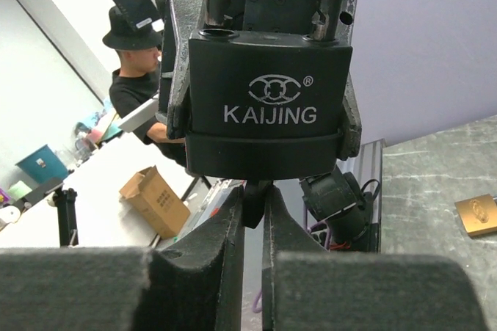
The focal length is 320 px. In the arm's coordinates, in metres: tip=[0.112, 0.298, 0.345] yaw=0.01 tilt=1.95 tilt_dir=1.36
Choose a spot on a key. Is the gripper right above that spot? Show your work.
Key: pixel (254, 197)
Going straight down, the gripper lands at: (257, 193)
Gap right in the image ≈ 0.003 m
Gap up in the image ≈ -0.015 m
Image right, in the arm's axes = (cos(yaw), sin(yaw)) = (cos(0.01), sin(0.01)) = (1.000, 0.010)
Image up, in the arm's axes = (-sin(yaw), cos(yaw)) = (-0.010, 1.000)
Move = gap right × image right + gap up × image up = 0.003 × (1.000, 0.010) + (-0.015) × (-0.010, 1.000) = (0.003, -0.015) m
Target = tip + move = (0.112, 0.298) + (0.003, -0.015) = (0.115, 0.283) m
Distance to move = √(0.003² + (-0.015)²) = 0.015 m
Lined up (within 0.02 m)? 0.015 < 0.02, so yes
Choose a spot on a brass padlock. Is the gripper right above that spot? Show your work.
Brass padlock: pixel (492, 213)
Going straight down, the gripper lands at: (257, 193)
Gap right in the image ≈ 0.191 m
Gap up in the image ≈ 0.242 m, after correcting for the viewing angle (in raw pixels, the point is below the landing spot)
Image right, in the arm's axes = (cos(yaw), sin(yaw)) = (cos(0.01), sin(0.01)) = (1.000, 0.010)
Image up, in the arm's axes = (-sin(yaw), cos(yaw)) = (-0.010, 1.000)
Move = gap right × image right + gap up × image up = 0.191 × (1.000, 0.010) + 0.242 × (-0.010, 1.000) = (0.189, 0.244) m
Target = tip + move = (0.112, 0.298) + (0.189, 0.244) = (0.301, 0.542) m
Distance to move = √(0.189² + 0.244²) = 0.309 m
Lined up (within 0.02 m)? 0.309 ≥ 0.02, so no
